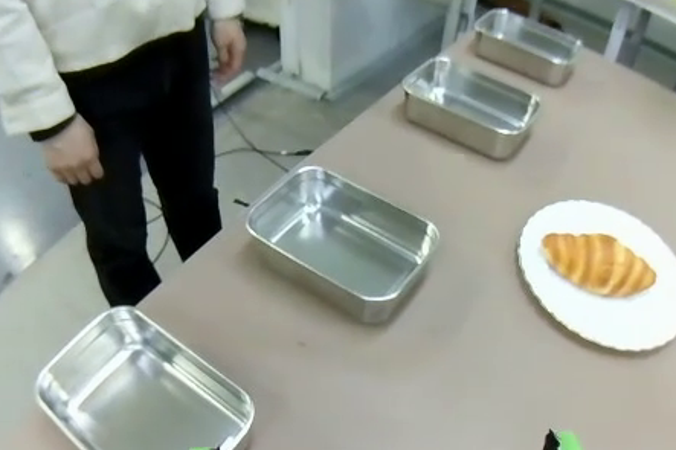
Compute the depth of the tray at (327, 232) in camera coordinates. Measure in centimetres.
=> 62.9 cm
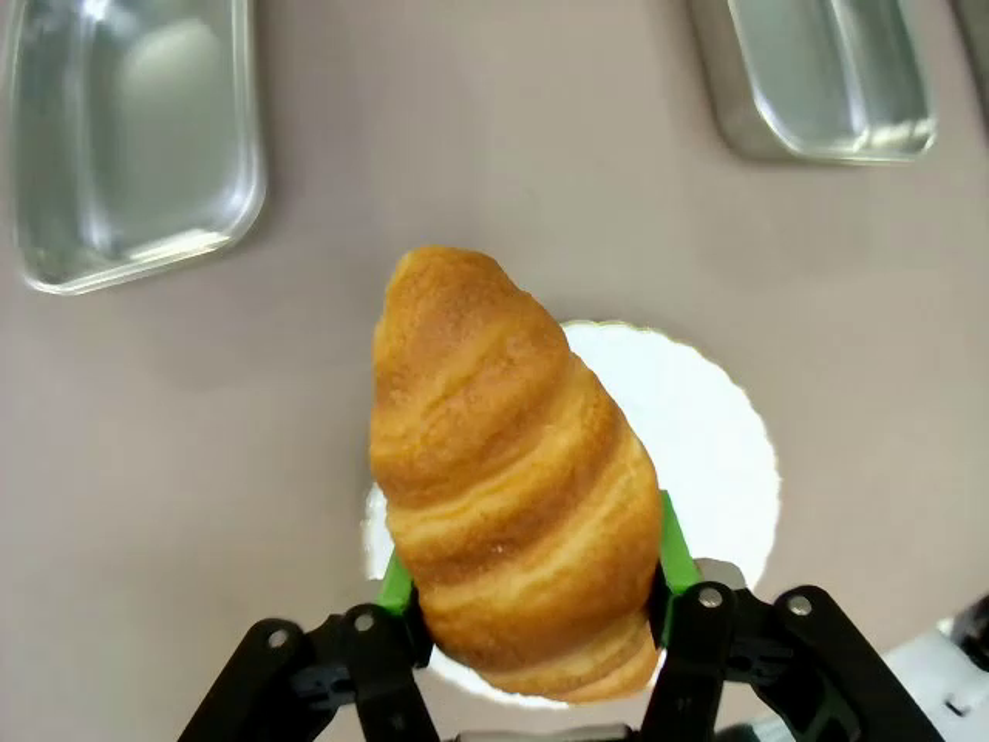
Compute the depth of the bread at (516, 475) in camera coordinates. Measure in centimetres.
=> 10.1 cm
